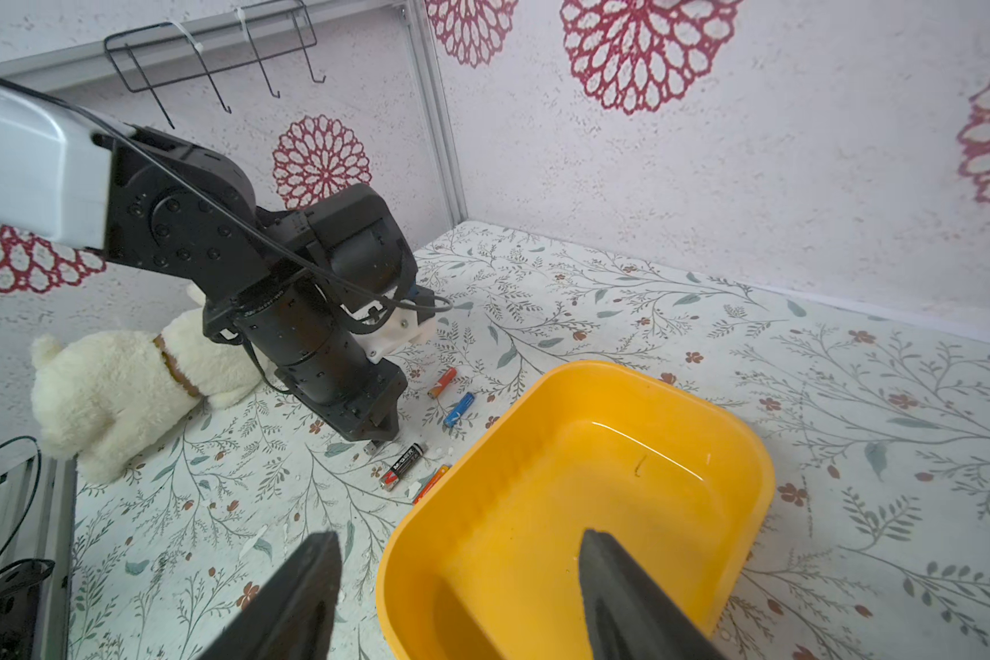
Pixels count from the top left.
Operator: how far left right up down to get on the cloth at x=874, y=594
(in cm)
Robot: 24.9 right / 14.4 down
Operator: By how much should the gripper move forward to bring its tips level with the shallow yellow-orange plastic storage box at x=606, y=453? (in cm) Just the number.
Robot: 19.7
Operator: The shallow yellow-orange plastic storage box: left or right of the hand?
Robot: right
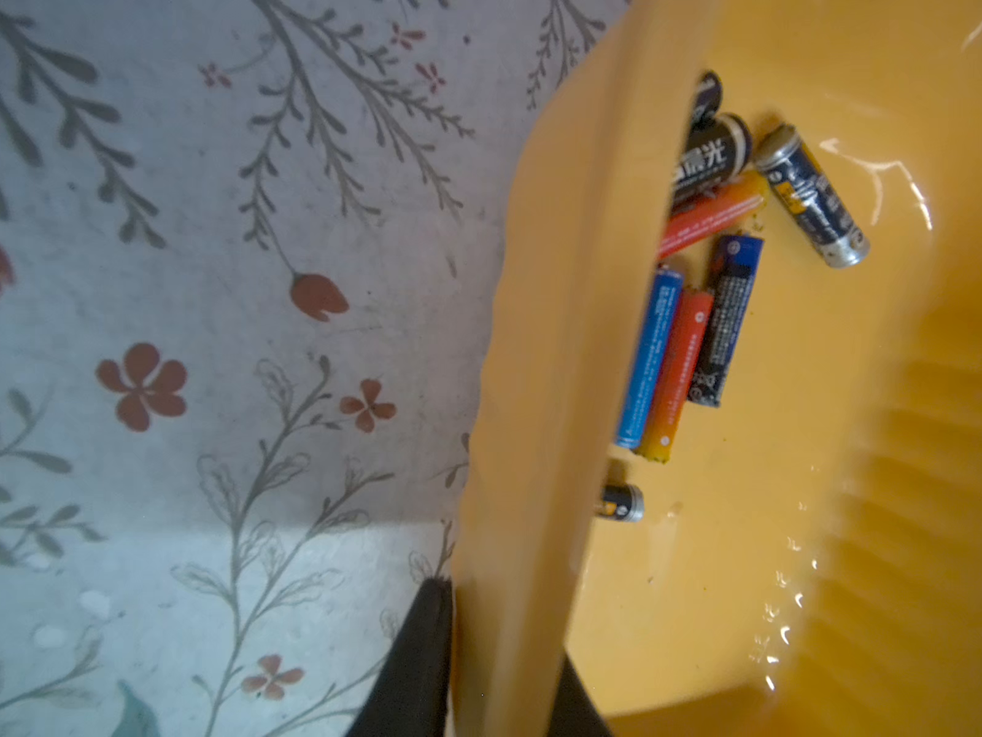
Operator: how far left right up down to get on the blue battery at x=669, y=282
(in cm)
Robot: 4.6 right / 5.8 up
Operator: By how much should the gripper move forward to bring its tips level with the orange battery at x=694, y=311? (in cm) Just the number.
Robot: 4.0
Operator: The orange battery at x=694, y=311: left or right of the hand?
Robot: right
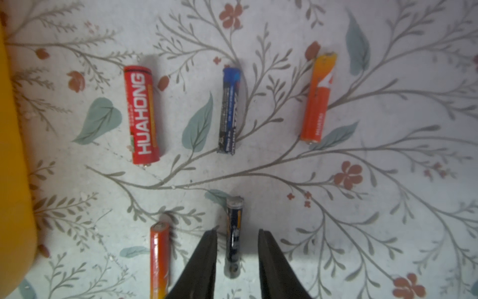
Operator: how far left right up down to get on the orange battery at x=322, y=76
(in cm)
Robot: 4.2 right / 8.0 up
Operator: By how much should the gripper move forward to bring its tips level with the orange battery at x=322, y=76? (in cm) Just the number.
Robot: 2.7
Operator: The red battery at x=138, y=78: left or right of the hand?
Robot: left
